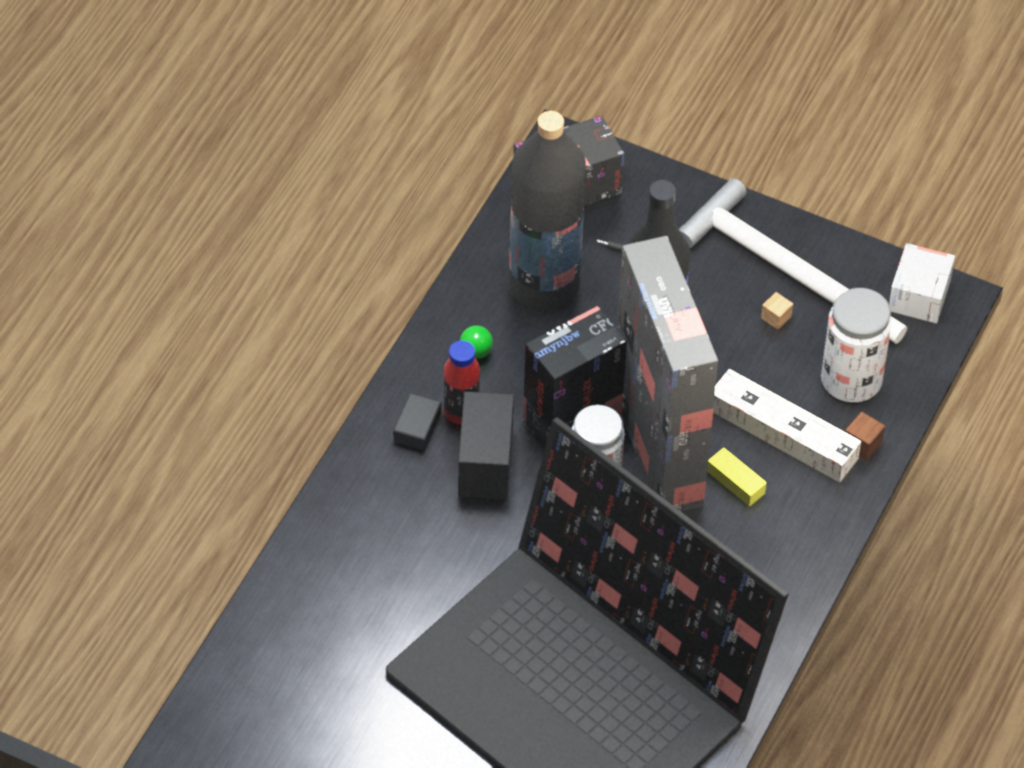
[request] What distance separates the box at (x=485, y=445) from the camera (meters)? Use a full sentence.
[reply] The distance from the camera to the box at (x=485, y=445) is 4.67 meters.
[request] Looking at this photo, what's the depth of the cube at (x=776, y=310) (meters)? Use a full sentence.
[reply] The cube at (x=776, y=310) sits 4.86 meters from the camera.
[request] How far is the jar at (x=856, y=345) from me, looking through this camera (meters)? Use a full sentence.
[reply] The camera is separated from the jar at (x=856, y=345) by 4.71 meters.
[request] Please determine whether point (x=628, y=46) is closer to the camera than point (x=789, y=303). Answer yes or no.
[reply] no
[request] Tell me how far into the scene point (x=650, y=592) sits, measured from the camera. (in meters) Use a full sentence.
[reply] Point (x=650, y=592) appears at a camera distance of 4.53 meters.
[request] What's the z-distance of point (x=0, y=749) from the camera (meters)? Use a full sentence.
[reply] Point (x=0, y=749) has a depth from the camera of 4.07 meters.
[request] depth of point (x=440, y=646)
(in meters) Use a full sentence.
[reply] From the look of it, point (x=440, y=646) is 4.58 meters from the camera.
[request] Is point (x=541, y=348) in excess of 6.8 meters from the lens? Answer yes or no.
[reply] no
